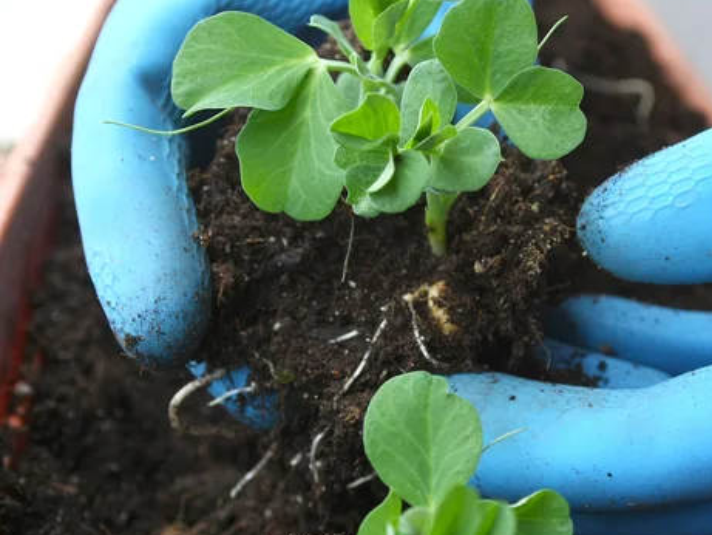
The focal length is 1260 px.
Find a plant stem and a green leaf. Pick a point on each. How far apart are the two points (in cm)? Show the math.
Plant stem: at (437, 220), depth ≈ 23.0 cm
Green leaf: at (294, 152), depth ≈ 22.0 cm
Gap in the image plane ≈ 2.8 cm
Depth gap = 23.0 - 22.0 = 1.0 cm
Distance = √(gap in the image plane² + depth gap²) = √(2.8² + 1.0²) = 3.0 cm
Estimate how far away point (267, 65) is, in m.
0.219
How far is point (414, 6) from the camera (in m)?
0.223
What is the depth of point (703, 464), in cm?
21.8
